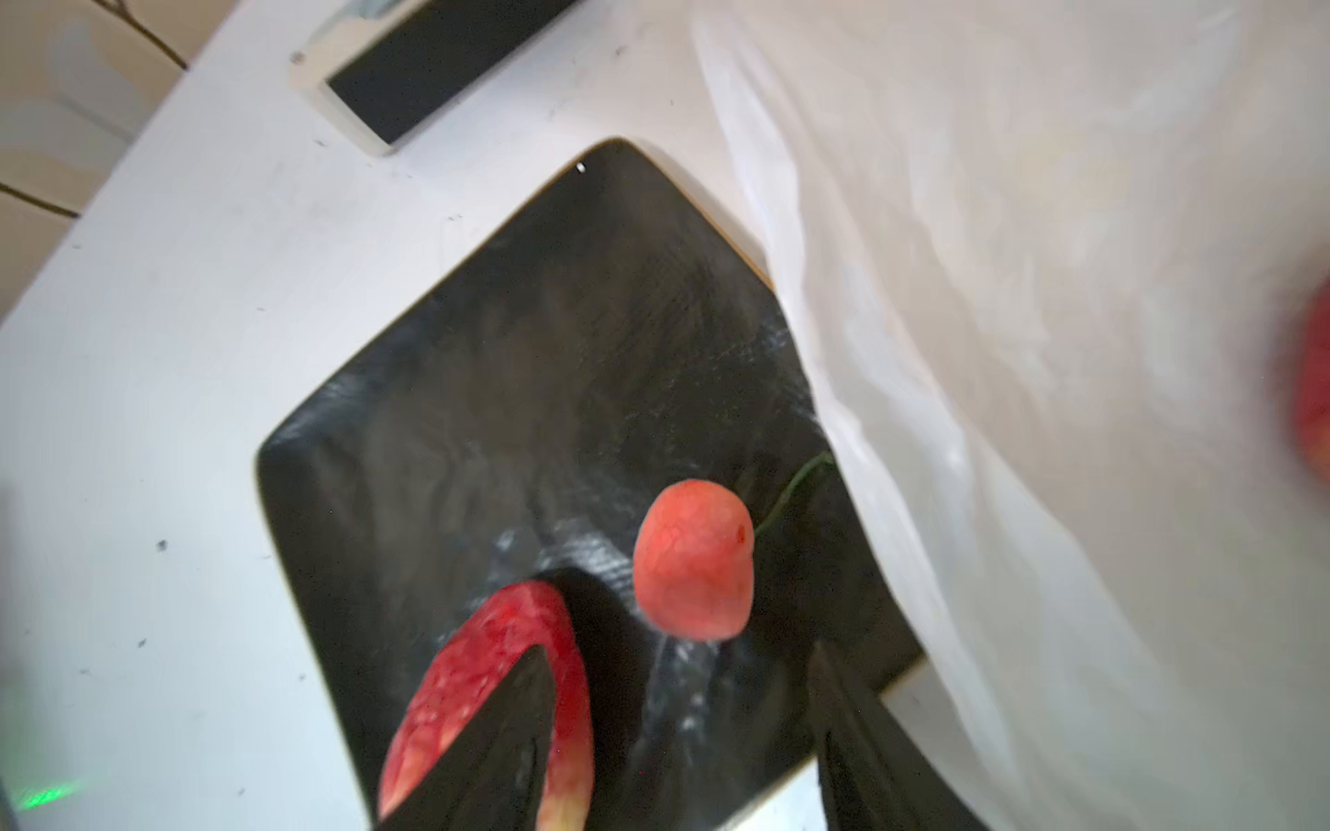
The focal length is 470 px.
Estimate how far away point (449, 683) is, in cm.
12.7
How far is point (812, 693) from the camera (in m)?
0.094
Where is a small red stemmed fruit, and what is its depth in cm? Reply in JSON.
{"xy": [695, 561], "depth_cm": 11.8}
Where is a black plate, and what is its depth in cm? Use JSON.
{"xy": [504, 395], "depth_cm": 18.2}
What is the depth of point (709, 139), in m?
0.202
